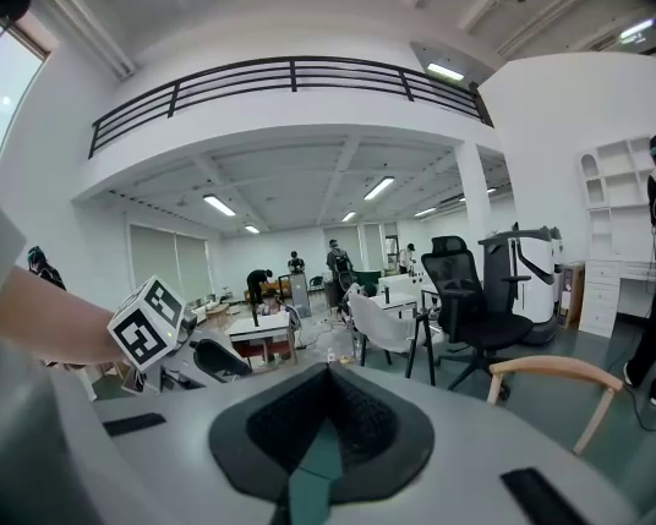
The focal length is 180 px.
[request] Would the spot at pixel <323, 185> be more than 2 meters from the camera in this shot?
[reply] Yes.
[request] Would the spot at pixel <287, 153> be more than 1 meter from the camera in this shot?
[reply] Yes.
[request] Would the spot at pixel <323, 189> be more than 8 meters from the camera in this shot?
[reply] No.
